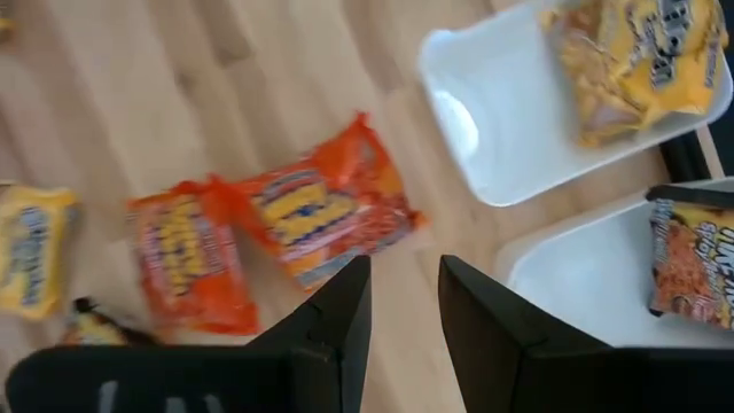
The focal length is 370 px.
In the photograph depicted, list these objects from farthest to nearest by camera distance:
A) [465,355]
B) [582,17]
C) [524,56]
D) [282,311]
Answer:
1. [282,311]
2. [524,56]
3. [582,17]
4. [465,355]

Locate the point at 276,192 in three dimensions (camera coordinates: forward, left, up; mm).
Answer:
(312, 81, 14)

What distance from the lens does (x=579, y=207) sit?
350 mm

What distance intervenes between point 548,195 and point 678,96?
0.415 ft

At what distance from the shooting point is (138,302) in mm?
379

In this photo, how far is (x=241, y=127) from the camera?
0.360 m

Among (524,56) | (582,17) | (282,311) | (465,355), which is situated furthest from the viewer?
(282,311)

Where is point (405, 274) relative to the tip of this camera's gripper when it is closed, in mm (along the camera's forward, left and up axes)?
(257, -21, -47)

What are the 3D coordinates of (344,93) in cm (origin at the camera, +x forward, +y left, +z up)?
(35.3, 2.7, 10.9)

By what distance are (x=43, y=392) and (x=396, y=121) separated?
337 mm

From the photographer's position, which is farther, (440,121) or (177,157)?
(177,157)

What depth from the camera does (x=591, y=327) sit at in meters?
0.352

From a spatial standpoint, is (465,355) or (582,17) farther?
(582,17)

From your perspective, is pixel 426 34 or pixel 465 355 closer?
pixel 465 355

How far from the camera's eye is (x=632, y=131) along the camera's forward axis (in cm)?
28.0

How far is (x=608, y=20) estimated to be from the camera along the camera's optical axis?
0.271m

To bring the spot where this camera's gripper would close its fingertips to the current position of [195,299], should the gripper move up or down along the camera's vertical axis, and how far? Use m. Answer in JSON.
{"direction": "down", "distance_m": 0.061}

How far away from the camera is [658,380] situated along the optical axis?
34 millimetres

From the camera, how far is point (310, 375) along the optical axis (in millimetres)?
41

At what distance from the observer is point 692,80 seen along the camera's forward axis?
24.4 centimetres

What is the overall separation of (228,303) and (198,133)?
16.9cm

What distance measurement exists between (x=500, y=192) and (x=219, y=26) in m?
0.308

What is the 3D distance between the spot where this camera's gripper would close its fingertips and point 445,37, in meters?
0.232

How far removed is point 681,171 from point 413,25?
27.6 centimetres

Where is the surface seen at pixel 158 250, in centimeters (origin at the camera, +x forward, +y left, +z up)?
(32.3, 18.8, -3.7)

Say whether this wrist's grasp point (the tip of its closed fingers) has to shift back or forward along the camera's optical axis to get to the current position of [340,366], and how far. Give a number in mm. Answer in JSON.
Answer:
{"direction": "back", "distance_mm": 52}

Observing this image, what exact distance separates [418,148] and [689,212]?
215mm
